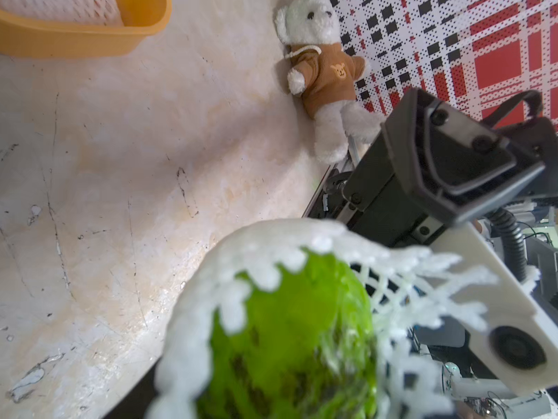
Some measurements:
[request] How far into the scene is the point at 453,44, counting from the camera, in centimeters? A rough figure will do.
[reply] The camera is 51 centimeters from the point at 453,44.
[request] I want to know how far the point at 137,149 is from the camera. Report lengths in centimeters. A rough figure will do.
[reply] Roughly 25 centimeters.
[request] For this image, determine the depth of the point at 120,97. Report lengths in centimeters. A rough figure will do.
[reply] Somewhere near 24 centimeters.
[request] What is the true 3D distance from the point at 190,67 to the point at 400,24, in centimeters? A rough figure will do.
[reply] Straight line: 50 centimeters.
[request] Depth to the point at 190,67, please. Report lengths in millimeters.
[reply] Estimated at 310 millimeters.
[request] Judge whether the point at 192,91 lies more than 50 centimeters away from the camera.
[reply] No
